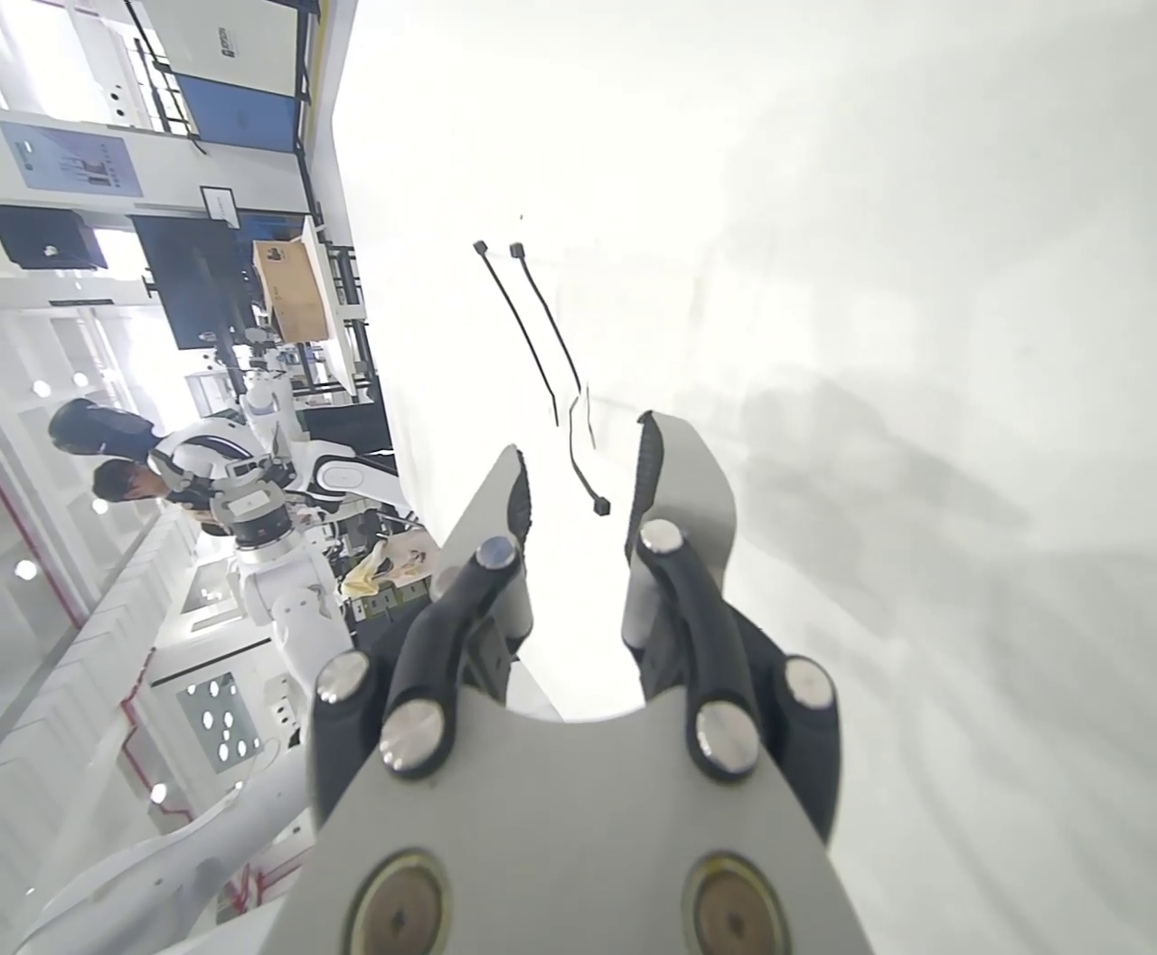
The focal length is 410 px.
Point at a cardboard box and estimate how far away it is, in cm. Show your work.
Position in the image: (283, 263)
Edge pixels: (275, 241), (307, 341)
Span in pixels = √((307 − 275)² + (341 − 241)²) = 105 px
Physical span ≈ 37.1 cm
Distance = focal length × physical span / span in pixels = 410 × 37.1 / 105 = 144.9 cm
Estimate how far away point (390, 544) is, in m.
2.831
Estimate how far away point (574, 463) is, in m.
0.220
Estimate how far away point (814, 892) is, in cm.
4.5
